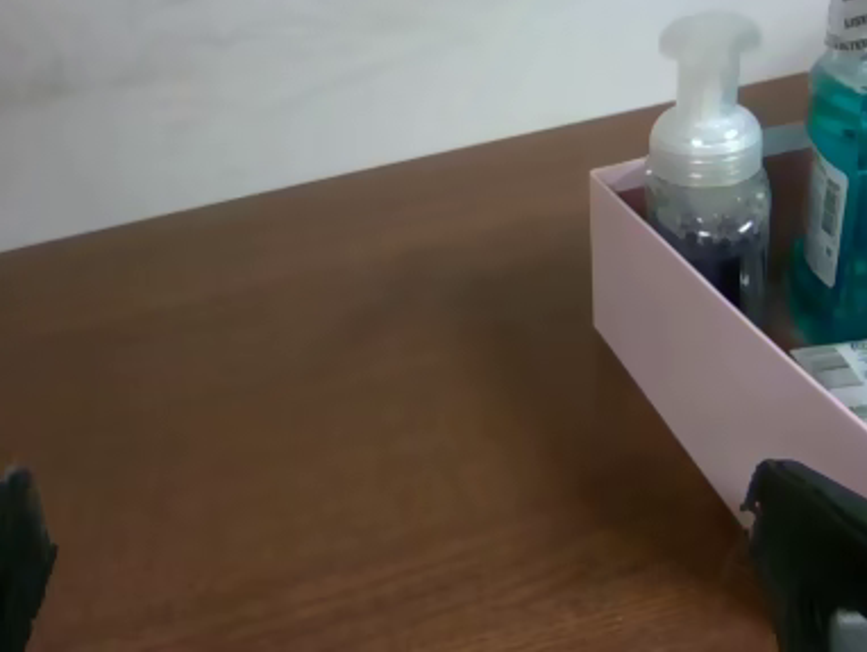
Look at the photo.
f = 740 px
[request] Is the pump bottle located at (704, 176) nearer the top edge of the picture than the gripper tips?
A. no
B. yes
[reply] B
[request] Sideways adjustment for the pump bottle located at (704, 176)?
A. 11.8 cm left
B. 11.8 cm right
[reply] B
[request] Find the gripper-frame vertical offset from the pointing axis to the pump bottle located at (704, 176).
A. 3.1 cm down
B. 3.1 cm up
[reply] A
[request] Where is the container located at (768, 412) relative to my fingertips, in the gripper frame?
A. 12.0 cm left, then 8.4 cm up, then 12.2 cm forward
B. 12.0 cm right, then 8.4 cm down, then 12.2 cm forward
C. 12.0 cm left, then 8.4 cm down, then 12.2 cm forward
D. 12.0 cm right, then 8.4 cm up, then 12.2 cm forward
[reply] B
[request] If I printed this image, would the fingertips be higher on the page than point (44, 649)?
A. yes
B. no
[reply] A
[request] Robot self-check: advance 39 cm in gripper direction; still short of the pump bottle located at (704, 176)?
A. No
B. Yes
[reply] A
